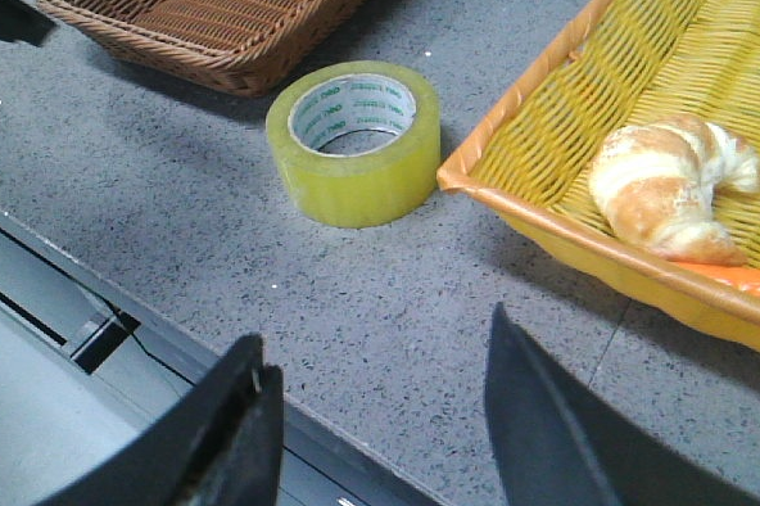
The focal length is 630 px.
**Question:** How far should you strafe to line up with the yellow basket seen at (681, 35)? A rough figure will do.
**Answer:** 22 centimetres right

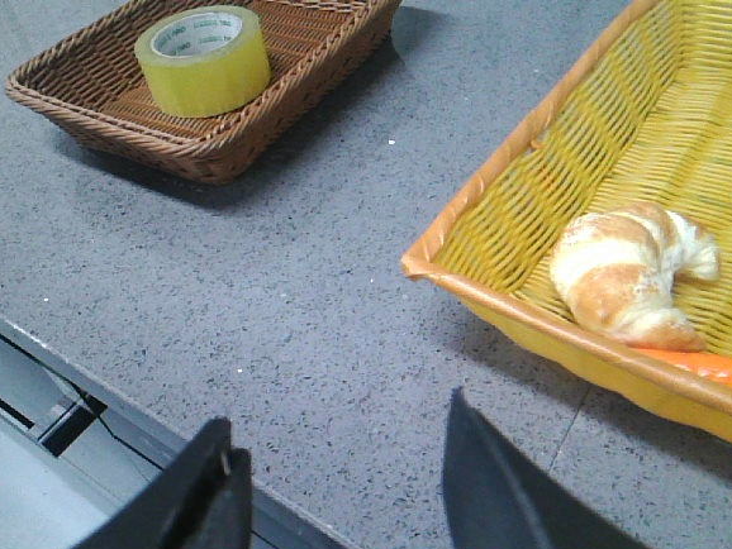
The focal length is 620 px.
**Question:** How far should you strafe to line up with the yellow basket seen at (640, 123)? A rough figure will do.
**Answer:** 22 centimetres right

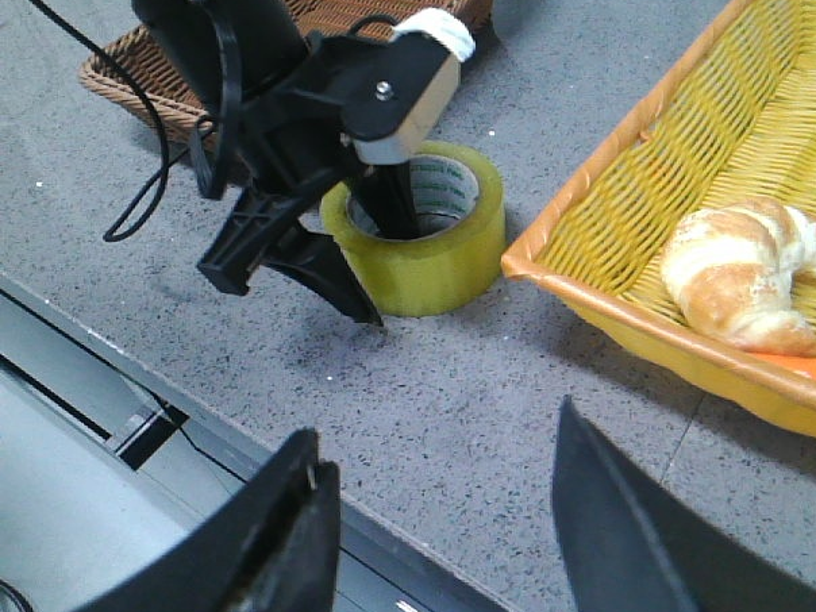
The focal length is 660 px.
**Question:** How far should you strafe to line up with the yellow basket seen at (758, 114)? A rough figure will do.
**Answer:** 22 centimetres right

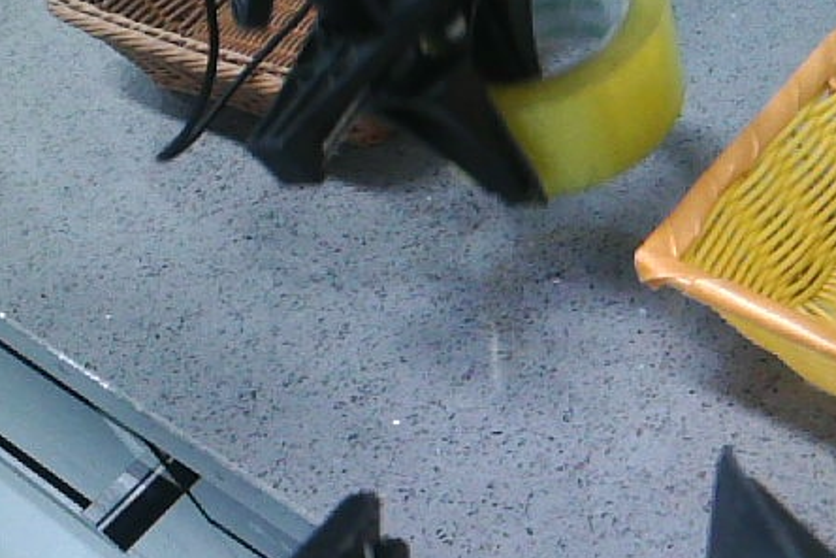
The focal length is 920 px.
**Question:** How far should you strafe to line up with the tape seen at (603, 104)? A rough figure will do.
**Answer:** 2 centimetres right

